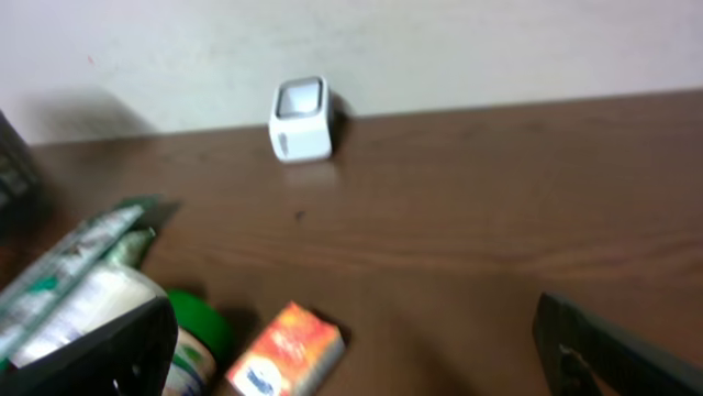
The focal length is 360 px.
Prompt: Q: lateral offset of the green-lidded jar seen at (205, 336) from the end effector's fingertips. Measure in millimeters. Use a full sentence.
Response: Measured left/right from the fingertips, the green-lidded jar seen at (205, 336) sits 106 mm left.

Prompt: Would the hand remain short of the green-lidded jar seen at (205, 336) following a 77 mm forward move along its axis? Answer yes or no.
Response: yes

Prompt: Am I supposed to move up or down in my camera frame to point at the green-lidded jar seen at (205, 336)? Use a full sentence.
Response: To face the green-lidded jar seen at (205, 336) head-on, the arm should shift in its camera frame down.

